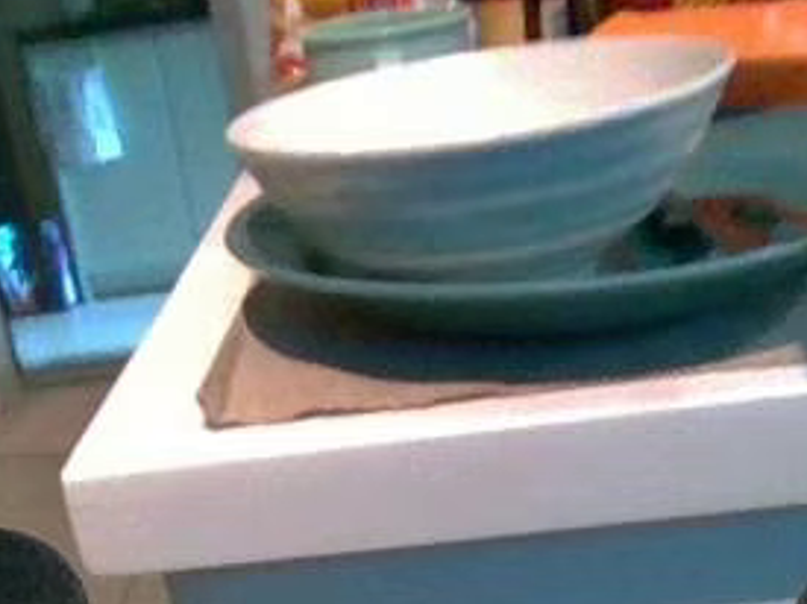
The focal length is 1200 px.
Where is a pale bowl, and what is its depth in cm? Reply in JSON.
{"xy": [470, 145], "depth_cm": 30.8}
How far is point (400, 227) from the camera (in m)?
0.33
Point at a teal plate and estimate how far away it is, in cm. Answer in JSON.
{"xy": [784, 174], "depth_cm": 42.0}
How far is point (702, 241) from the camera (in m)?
0.37
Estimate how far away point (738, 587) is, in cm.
33.5
